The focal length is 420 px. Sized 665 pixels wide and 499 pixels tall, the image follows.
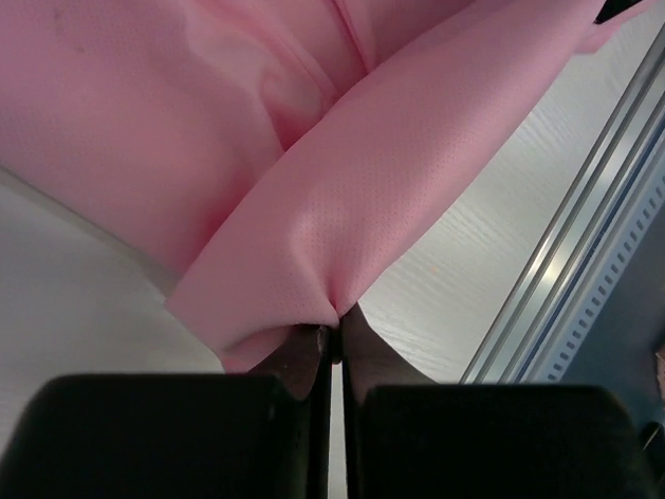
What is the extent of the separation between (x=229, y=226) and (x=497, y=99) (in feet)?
0.305

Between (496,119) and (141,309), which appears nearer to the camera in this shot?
(496,119)

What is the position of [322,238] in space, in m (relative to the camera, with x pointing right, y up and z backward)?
(-0.003, 0.003, -0.117)

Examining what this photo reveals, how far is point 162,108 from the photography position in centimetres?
14.4

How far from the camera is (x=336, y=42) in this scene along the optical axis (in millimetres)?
173

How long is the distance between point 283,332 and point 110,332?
9.2 cm

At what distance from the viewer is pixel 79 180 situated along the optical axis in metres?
0.139

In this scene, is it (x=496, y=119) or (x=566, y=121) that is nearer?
(x=496, y=119)

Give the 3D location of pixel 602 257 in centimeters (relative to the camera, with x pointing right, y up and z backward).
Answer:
(22.3, -0.7, -33.6)

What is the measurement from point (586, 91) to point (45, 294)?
0.322 m

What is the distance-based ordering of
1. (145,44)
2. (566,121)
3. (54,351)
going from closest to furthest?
(145,44), (54,351), (566,121)

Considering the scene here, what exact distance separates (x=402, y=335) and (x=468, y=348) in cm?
6.8

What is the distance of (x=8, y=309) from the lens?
0.147 meters

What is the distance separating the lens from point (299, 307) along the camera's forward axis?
0.363ft

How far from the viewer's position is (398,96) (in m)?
0.134

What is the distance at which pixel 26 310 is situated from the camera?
150 millimetres

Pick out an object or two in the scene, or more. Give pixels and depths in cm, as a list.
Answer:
- pink cloth (395, 174): 12.1 cm

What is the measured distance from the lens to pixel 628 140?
30.8 centimetres
